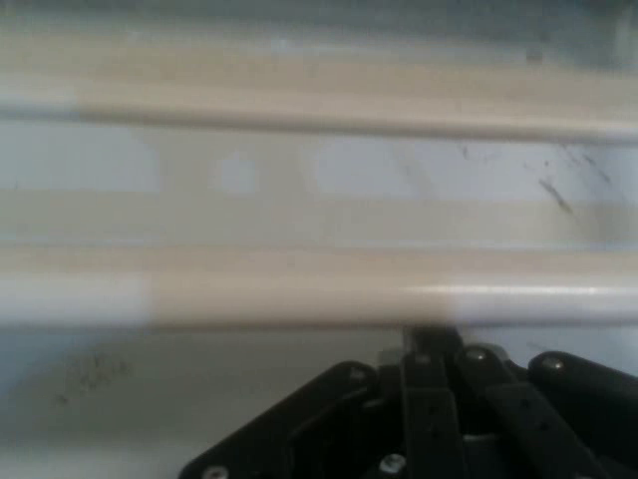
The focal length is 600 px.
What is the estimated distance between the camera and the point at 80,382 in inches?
8.65

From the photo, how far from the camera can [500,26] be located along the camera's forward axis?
350 millimetres

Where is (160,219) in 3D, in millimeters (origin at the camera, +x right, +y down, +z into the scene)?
(-72, -9, 275)

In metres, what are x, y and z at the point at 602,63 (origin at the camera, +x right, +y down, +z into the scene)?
(0.162, -0.101, 0.350)

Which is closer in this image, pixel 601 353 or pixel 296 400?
pixel 296 400

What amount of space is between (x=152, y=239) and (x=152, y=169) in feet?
0.116

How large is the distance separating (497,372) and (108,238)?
0.638 ft

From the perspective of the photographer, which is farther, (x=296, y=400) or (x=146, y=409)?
(x=146, y=409)

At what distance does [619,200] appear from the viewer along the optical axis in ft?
0.977

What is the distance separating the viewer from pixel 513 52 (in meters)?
0.344

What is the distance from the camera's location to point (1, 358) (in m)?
0.219

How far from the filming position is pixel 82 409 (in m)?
0.216

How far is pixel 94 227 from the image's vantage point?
269 mm

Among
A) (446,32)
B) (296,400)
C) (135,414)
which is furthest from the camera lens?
(446,32)

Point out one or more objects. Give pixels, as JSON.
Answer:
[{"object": "handle bar", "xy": [319, 286]}]

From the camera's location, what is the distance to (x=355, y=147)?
0.945 ft

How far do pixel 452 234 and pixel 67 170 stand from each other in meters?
0.175

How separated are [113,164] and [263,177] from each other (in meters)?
0.070
